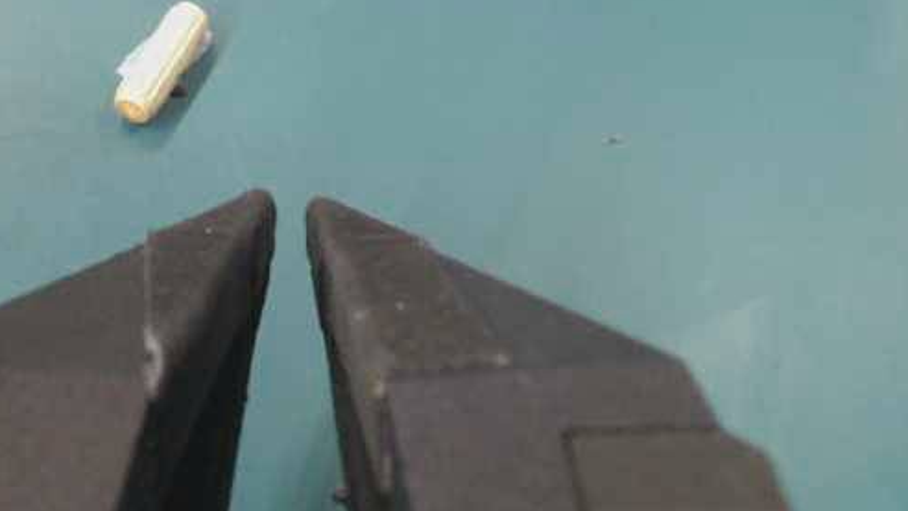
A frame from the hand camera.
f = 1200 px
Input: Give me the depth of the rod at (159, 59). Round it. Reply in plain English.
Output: From the lens, the rod at (159, 59) is about 23 cm away.
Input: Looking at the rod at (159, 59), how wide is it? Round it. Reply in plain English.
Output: The physical width of the rod at (159, 59) comes out to 1 cm.
